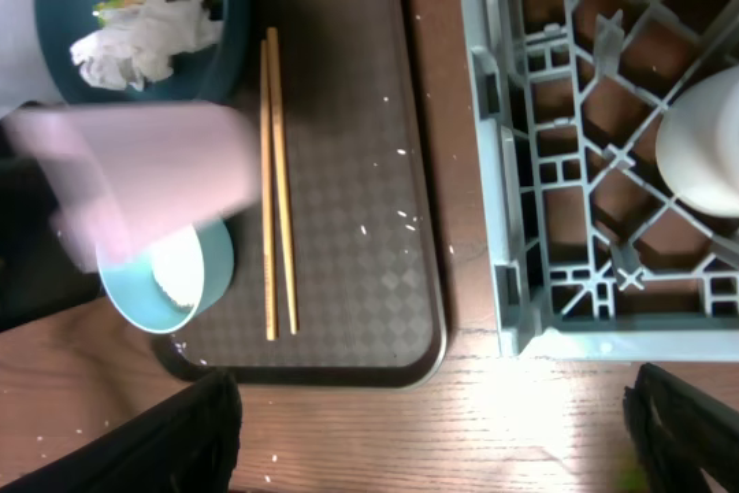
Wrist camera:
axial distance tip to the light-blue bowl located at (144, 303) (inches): 10.2
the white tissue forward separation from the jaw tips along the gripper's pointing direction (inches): 11.7
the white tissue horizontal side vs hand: left
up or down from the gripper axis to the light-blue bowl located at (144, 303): down
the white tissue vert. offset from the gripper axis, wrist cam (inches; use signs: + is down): -3.2
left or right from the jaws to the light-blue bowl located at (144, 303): left
